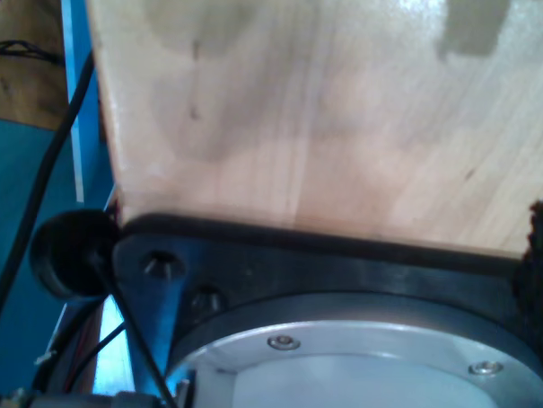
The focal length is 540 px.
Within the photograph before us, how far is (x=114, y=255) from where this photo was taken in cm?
14.2

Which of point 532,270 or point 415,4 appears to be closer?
point 415,4

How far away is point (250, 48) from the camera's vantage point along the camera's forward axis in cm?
10.2

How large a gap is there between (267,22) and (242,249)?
2.25 inches

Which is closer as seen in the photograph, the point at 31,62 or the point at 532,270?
the point at 532,270

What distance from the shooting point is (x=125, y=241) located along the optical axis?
0.137 meters

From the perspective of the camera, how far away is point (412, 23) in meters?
0.097

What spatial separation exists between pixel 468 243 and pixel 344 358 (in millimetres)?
43

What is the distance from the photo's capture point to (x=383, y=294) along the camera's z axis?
0.446ft

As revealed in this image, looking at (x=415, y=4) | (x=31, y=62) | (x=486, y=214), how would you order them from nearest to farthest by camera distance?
(x=415, y=4)
(x=486, y=214)
(x=31, y=62)

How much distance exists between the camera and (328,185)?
0.126 metres

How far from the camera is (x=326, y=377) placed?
0.138 metres

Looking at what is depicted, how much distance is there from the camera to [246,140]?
4.66 inches

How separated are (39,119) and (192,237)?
142.9 centimetres

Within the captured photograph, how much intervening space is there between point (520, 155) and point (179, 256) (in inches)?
3.23

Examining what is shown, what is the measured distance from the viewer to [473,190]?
0.124 m

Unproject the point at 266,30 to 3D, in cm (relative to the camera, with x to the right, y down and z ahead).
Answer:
(-0.1, -3.2, 10.0)

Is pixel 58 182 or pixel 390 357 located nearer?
pixel 390 357

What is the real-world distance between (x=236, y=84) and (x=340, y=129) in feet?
0.078

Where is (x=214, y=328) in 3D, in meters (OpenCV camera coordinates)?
(-0.015, 0.033, 0.144)

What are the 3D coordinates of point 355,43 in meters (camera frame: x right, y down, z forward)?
(0.015, -0.029, 0.100)

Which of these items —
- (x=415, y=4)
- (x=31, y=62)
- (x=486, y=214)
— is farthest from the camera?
(x=31, y=62)

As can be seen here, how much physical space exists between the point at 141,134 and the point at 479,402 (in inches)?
4.39
